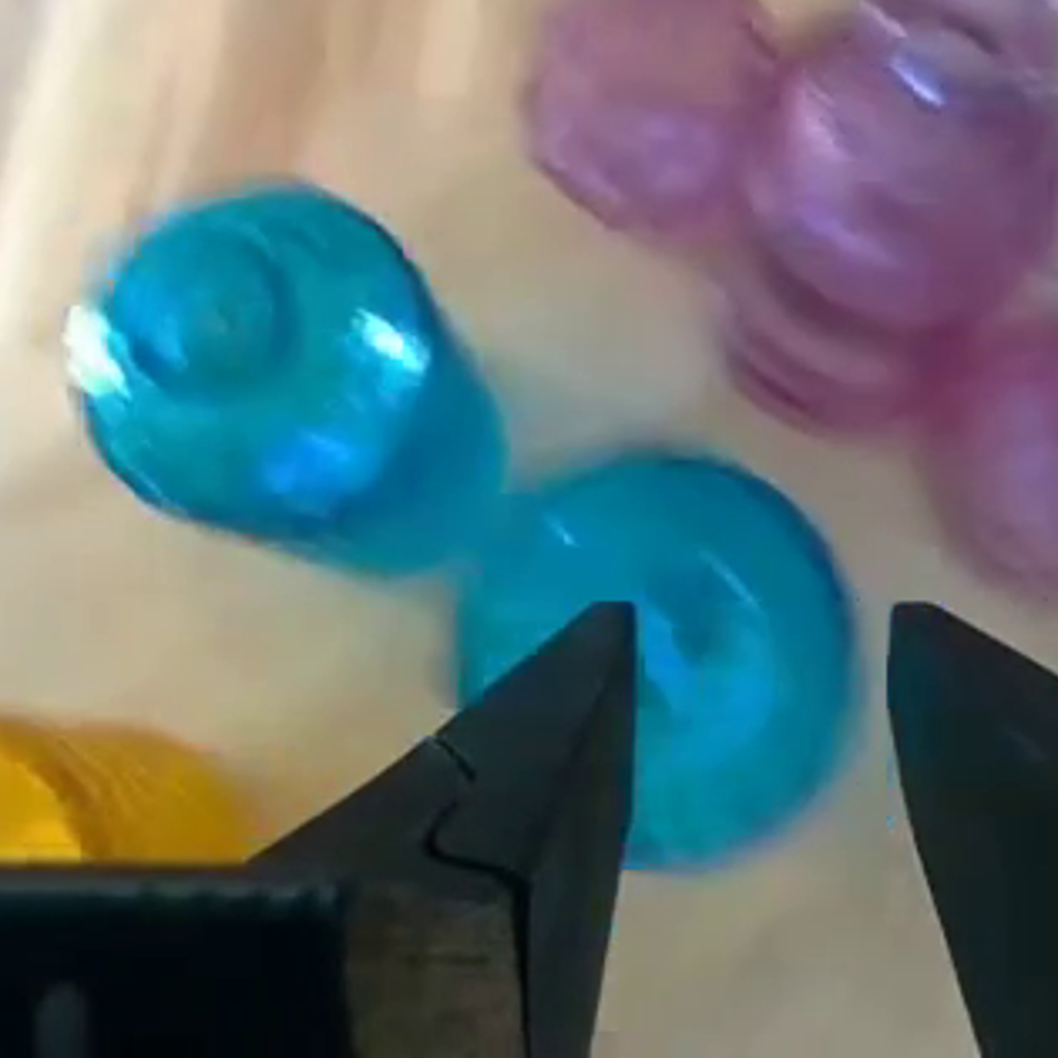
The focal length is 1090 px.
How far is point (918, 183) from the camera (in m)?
0.169
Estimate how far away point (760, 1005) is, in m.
0.284
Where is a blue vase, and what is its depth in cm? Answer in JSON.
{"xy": [280, 387], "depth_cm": 17.6}
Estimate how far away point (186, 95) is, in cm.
33.5
